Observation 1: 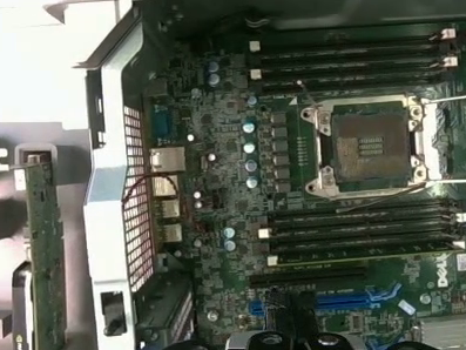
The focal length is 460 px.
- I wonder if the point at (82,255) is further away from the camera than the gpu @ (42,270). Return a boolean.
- true
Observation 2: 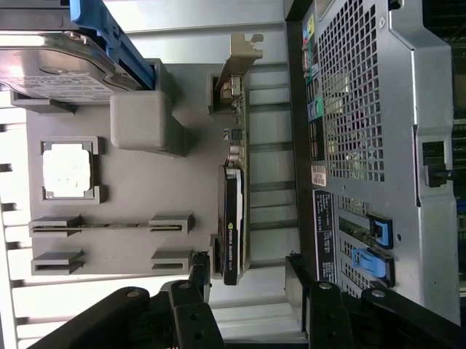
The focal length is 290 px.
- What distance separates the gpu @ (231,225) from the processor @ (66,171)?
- 0.169 m
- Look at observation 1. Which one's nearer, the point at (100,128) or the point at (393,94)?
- the point at (100,128)
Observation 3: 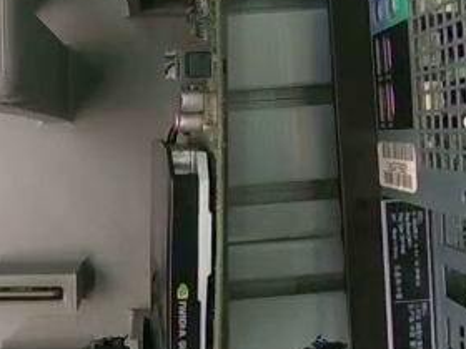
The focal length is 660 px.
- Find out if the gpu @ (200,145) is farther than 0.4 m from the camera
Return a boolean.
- false
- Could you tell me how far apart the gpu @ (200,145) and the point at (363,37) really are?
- 0.095 m
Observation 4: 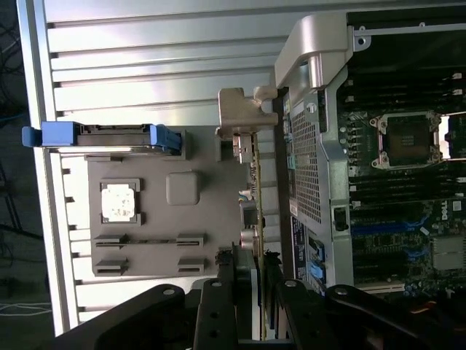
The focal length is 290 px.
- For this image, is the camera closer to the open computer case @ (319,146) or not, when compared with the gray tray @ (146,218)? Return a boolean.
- true
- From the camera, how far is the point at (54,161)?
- 0.400 m
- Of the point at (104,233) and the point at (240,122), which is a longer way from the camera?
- the point at (104,233)
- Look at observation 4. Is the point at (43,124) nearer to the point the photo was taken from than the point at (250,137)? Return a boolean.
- false
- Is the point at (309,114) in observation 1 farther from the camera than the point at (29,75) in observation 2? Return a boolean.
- true
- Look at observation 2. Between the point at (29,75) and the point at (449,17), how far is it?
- 0.351 m
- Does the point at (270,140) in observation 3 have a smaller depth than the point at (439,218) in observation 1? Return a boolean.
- true
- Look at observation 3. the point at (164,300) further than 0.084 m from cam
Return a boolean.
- true
